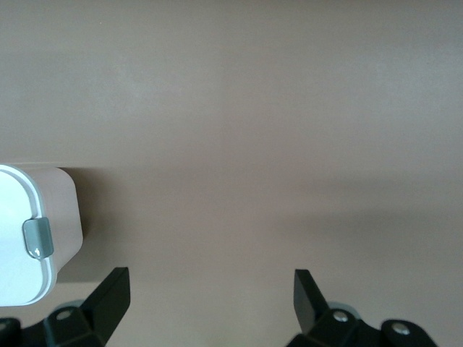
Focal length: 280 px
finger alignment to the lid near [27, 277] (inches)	left: 12.4 / down: 5.4
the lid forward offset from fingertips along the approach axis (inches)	10.6
